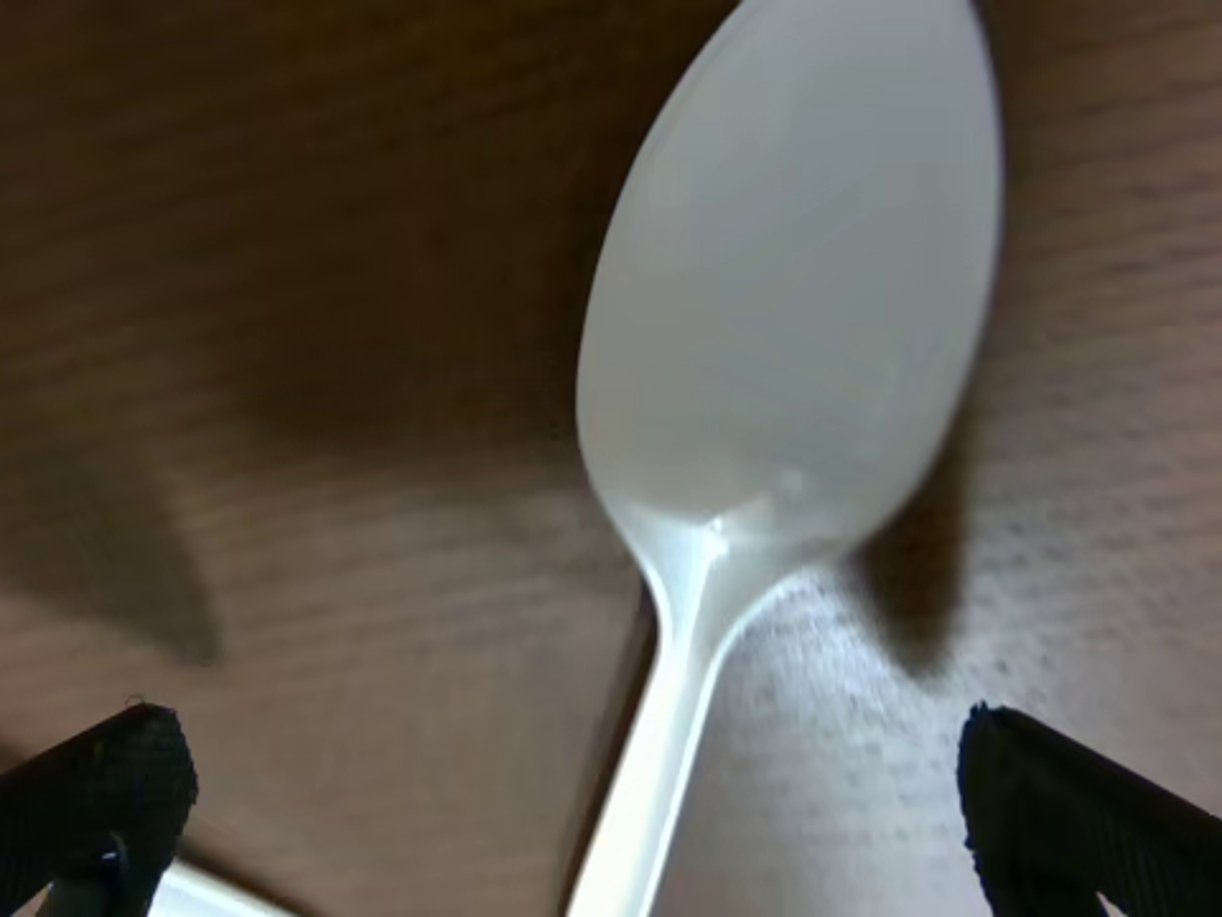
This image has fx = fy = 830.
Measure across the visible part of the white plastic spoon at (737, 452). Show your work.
Real size ≈ 3.7 cm
Endpoints: (577, 423), (915, 486)
Size in pixels = √((915 − 577)² + (486 − 423)²) = 344 px
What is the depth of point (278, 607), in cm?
9.9
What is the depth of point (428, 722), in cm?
10.7
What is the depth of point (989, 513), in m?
0.090
